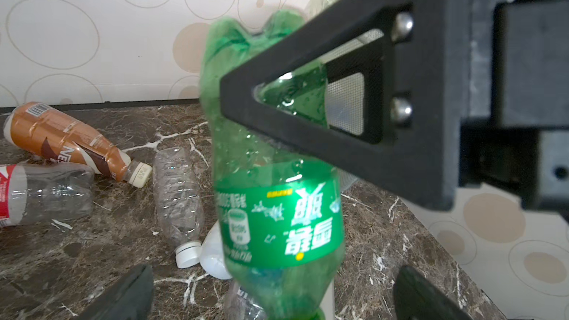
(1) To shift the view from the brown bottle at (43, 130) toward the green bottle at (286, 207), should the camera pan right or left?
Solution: right
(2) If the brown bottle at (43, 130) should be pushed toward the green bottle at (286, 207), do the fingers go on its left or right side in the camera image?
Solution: left
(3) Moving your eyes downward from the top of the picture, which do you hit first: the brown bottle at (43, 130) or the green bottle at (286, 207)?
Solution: the brown bottle
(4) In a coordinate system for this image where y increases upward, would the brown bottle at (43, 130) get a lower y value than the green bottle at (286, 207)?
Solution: no
